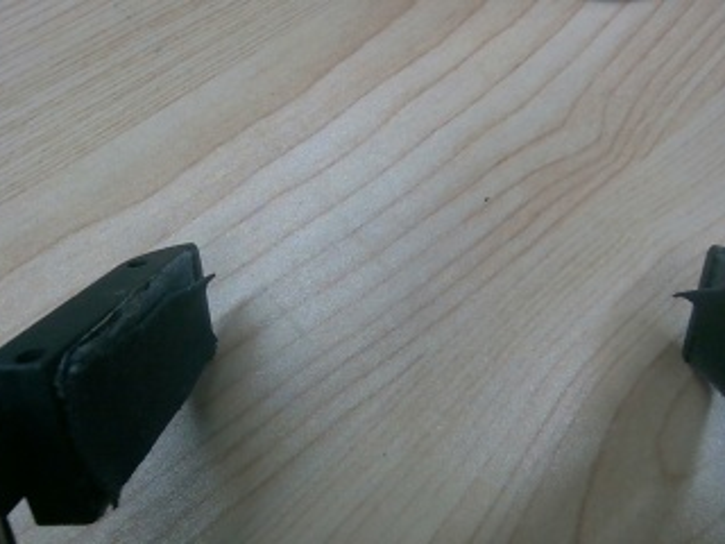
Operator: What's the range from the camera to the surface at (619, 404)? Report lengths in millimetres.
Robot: about 88 millimetres
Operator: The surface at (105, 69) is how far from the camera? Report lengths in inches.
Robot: about 5.1 inches
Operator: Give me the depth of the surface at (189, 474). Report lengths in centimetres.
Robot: about 9.1 centimetres
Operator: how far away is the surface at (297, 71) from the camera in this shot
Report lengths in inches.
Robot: about 4.9 inches
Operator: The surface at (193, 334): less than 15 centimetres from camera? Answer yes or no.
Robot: yes
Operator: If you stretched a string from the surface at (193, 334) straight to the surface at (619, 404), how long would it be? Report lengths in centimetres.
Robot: about 7.7 centimetres
